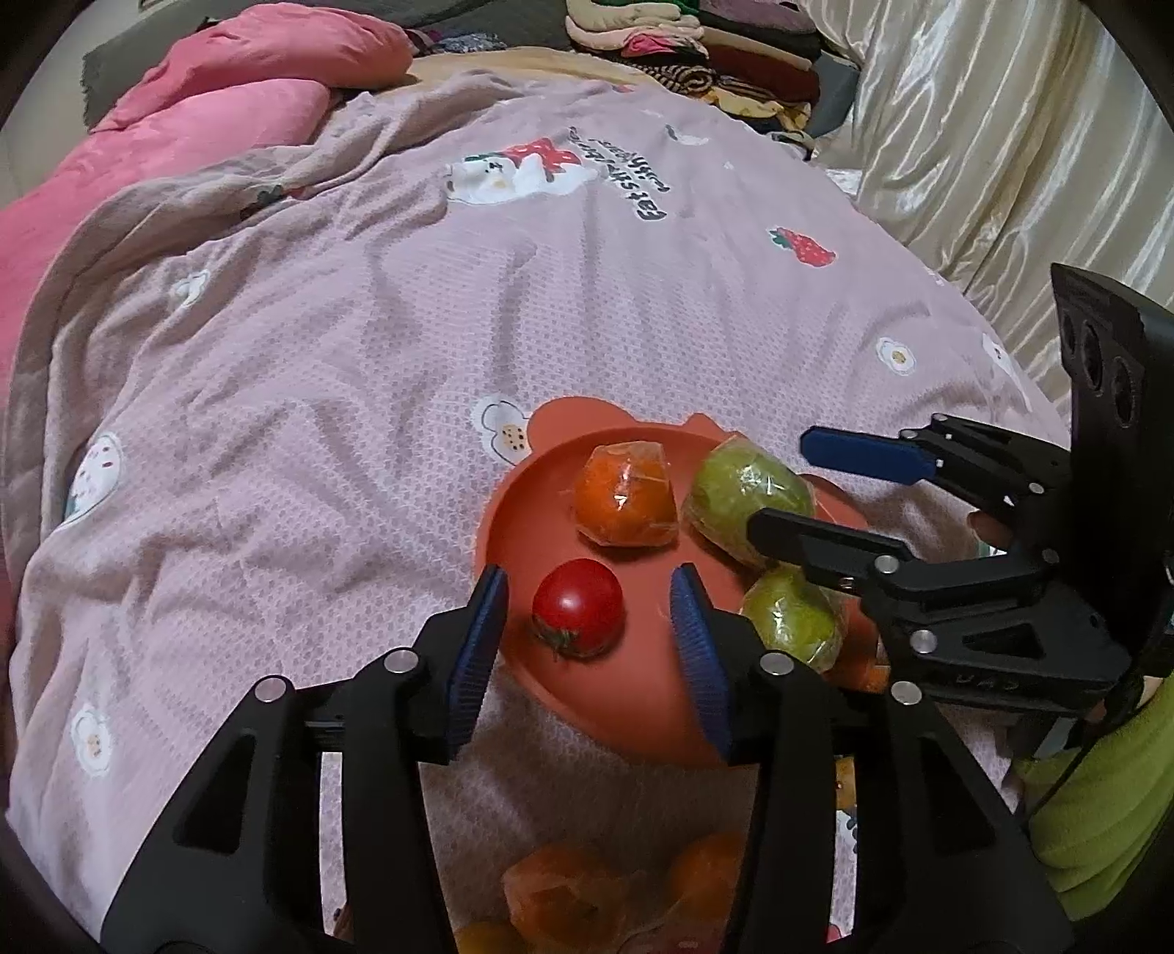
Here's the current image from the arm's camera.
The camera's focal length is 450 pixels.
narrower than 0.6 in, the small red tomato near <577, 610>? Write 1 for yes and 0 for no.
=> 0
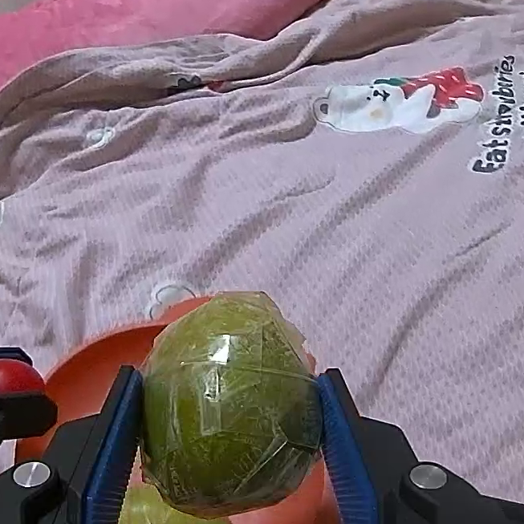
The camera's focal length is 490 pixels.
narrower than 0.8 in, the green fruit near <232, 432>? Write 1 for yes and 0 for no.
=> 0
